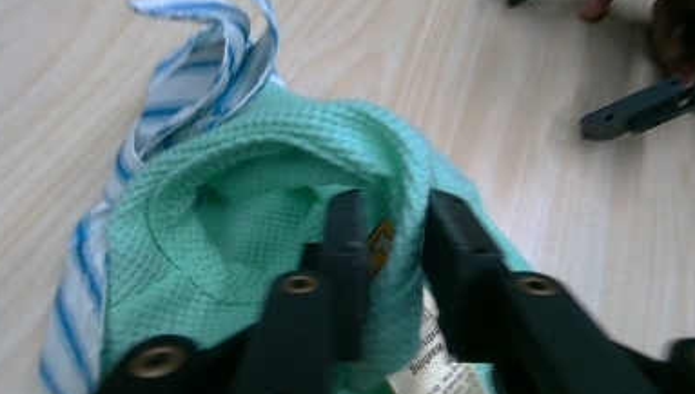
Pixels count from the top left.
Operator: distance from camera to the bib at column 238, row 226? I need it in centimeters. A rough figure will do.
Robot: 13 centimeters
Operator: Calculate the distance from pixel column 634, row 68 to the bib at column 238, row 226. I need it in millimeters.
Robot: 243 millimeters
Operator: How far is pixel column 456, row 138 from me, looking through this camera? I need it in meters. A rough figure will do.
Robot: 0.18 meters
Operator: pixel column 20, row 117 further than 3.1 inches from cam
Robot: yes
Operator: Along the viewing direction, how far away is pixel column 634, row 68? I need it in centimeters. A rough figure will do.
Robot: 23 centimeters
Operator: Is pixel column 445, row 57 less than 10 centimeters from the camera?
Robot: no
